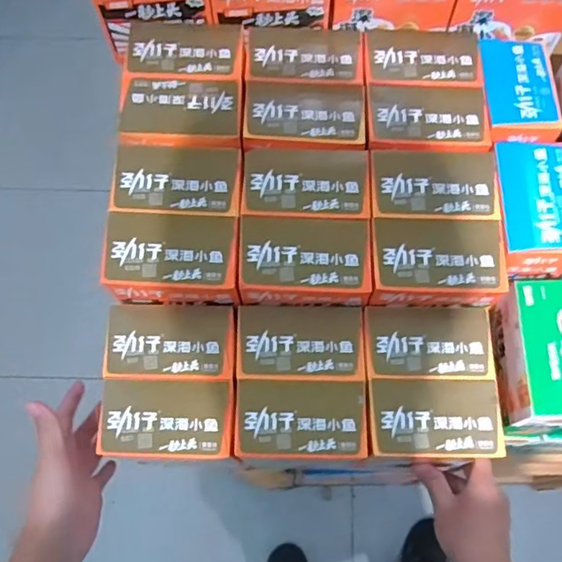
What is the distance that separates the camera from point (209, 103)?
0.573 metres

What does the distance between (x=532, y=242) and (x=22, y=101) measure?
2.324 m

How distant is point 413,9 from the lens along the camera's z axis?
58.9 centimetres

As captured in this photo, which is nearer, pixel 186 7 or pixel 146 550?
pixel 186 7

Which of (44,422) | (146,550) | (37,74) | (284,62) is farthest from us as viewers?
(37,74)

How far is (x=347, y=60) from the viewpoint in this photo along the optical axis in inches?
23.31

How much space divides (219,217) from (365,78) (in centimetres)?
21.4

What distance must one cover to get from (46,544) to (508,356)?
0.458 meters

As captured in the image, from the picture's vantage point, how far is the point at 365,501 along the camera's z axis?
4.601 ft

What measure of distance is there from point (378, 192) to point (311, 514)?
112.4 cm

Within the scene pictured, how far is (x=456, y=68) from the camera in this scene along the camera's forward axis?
0.590 metres

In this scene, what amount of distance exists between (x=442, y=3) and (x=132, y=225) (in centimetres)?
38.0

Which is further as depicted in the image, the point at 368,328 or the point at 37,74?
the point at 37,74

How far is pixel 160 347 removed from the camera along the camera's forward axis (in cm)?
52.6

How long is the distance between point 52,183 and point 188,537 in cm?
167.7

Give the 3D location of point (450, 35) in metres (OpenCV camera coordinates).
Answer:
(0.181, -0.260, 0.616)

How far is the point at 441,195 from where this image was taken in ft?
1.735

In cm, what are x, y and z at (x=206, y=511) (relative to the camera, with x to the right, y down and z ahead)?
(-19.2, 59.3, 139.7)

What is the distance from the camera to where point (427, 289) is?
0.500 meters

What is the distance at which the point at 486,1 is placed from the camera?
0.577 meters

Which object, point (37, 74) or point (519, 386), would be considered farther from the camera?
point (37, 74)

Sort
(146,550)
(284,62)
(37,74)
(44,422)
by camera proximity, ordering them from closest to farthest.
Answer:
(44,422)
(284,62)
(146,550)
(37,74)

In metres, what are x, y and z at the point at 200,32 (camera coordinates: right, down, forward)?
(-0.084, -0.259, 0.615)
